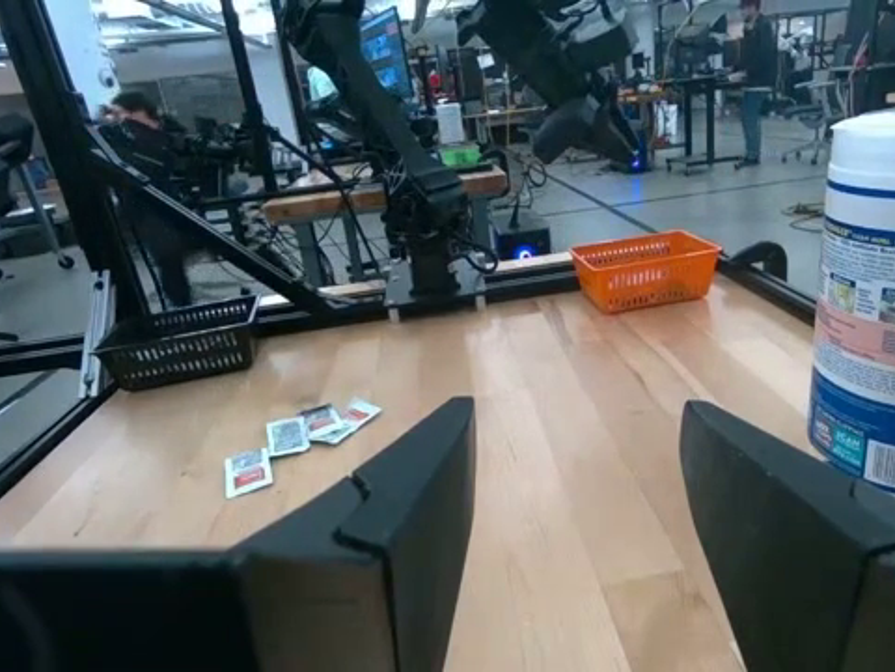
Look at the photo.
### Must the jaws be moved left so they line up with the small packet located at (248, 465)? (Y/N)
Y

### Depth estimate for the small packet located at (248, 465), please. Tell me briefly.
Close to 46 cm.

